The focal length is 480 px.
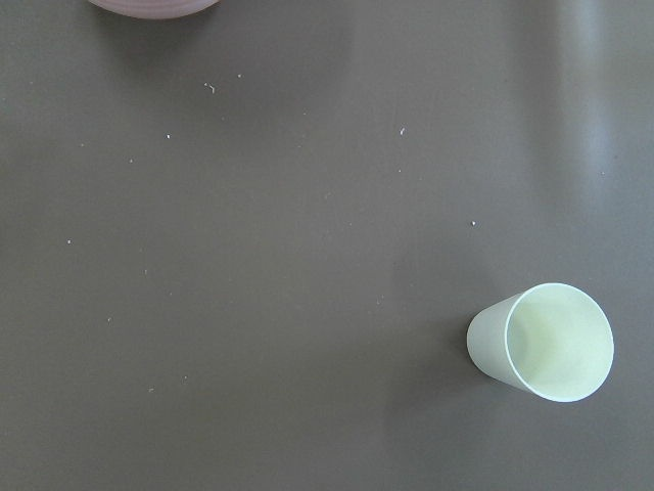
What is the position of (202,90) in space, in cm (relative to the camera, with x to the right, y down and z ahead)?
(-10.4, -13.1, 39.5)

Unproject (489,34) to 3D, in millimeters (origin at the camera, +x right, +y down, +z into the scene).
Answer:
(153, -202, 448)

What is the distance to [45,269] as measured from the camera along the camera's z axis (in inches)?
13.73

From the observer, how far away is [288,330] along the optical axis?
0.36m

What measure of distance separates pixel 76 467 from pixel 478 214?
14.25 inches

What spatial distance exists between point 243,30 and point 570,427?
0.43 m

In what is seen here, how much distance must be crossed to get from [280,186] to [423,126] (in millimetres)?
139

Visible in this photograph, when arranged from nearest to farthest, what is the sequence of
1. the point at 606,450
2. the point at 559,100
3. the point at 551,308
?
1. the point at 551,308
2. the point at 606,450
3. the point at 559,100

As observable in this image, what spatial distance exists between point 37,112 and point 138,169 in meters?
0.09

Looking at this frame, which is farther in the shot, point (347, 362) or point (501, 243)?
point (501, 243)

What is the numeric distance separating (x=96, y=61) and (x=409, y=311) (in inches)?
12.80

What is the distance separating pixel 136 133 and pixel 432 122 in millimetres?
250

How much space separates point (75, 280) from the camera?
1.149ft

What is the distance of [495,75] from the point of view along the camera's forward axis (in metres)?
0.44

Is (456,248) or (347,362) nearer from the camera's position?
(347,362)

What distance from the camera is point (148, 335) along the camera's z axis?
35.0 centimetres

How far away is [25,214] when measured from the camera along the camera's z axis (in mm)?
355

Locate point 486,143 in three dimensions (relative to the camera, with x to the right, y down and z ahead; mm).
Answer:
(142, -93, 424)

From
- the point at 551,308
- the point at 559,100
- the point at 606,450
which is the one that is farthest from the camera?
the point at 559,100

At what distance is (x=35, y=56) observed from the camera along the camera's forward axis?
38.0 centimetres

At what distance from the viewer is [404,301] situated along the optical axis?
38.4cm

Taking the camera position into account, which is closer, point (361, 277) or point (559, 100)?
point (361, 277)

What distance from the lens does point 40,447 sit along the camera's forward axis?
32.5 cm
